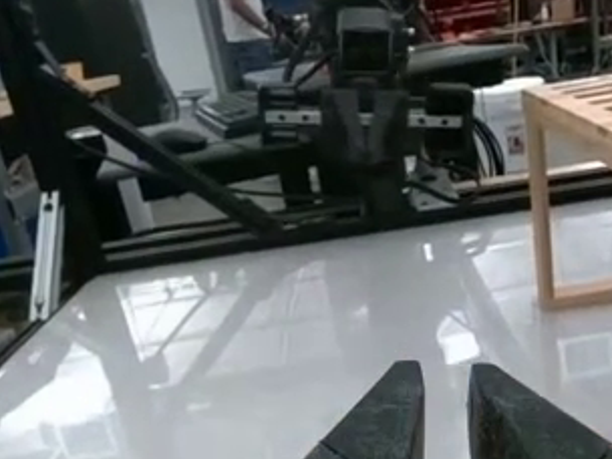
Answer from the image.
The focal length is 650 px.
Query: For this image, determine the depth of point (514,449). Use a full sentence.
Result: Point (514,449) appears at a camera distance of 7.2 cm.
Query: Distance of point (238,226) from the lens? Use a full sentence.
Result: From the viewpoint of this photo, point (238,226) is 86.9 cm away.
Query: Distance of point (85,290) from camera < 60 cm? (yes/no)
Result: no
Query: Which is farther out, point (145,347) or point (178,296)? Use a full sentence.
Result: Between point (145,347) and point (178,296), the one lying at greater depth is point (178,296).
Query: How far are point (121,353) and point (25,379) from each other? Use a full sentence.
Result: distance from point (121,353) to point (25,379) is roughly 8.3 cm
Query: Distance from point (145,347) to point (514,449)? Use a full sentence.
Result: The direct distance between point (514,449) and point (145,347) works out to 57.7 cm.
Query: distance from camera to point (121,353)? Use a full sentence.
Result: The distance from the camera to point (121,353) is 61.2 cm.
